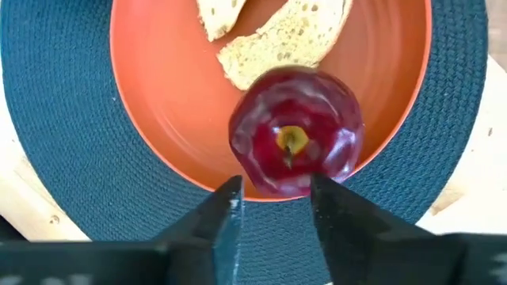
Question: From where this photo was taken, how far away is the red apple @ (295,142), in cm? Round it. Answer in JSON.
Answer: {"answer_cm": 11}

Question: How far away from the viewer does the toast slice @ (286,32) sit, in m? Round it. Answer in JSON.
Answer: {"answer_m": 0.16}

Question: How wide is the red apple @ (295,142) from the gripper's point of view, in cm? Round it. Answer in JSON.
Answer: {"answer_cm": 6}

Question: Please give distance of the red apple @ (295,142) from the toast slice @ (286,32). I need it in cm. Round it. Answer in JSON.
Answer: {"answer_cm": 8}

